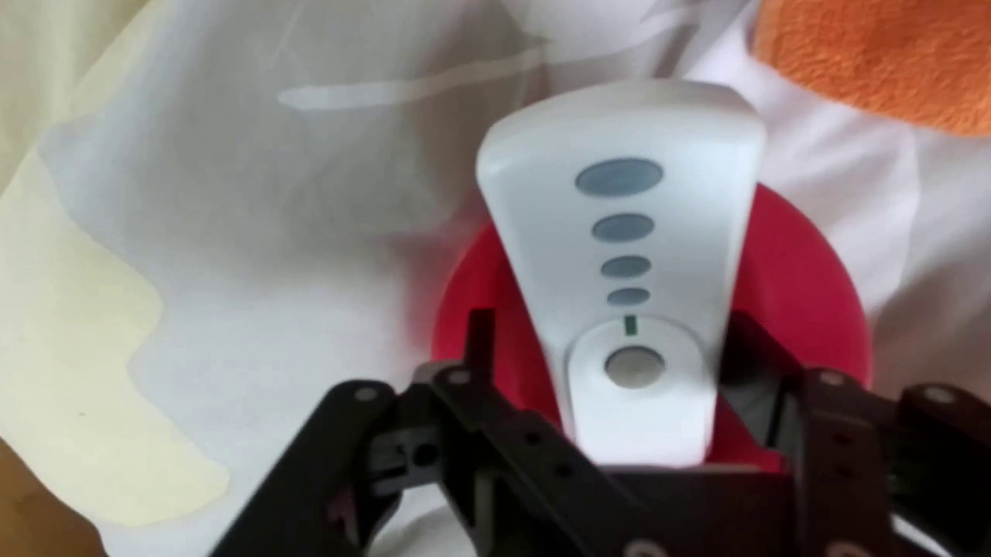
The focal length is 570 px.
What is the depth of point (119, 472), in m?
0.202
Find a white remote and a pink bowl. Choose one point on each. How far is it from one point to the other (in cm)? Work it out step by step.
White remote: pixel (618, 224), depth ~ 11.8 cm
Pink bowl: pixel (814, 285), depth ~ 15.5 cm
Gap in the image plane ~ 6.2 cm
Depth gap = 15.5 - 11.8 = 3.7 cm
Straight-line distance = sqrt(gap in the image plane**2 + depth gap**2) = sqrt(6.2**2 + 3.7**2) = 7.2 cm
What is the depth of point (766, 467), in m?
0.172
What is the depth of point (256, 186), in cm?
14.2
